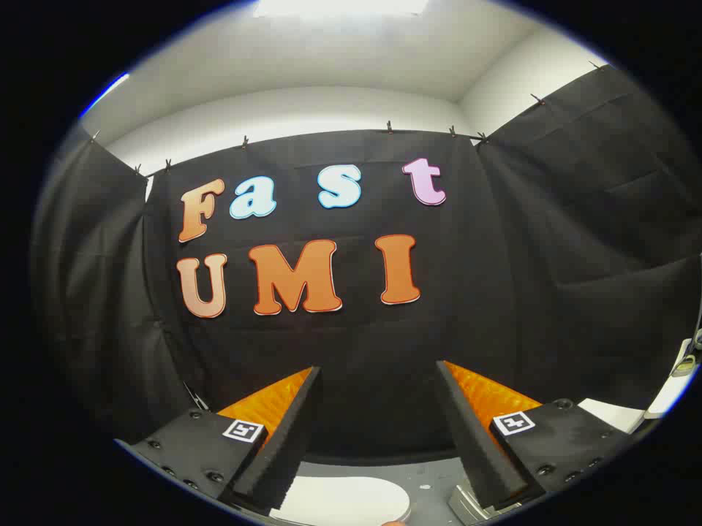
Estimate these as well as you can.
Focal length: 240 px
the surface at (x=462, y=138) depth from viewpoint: 1168 millimetres.
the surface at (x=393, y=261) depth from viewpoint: 980 millimetres.
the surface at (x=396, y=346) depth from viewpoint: 910 millimetres.
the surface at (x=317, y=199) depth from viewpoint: 1028 millimetres.
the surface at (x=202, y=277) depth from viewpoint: 974 millimetres.
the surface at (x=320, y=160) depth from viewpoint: 1083 millimetres.
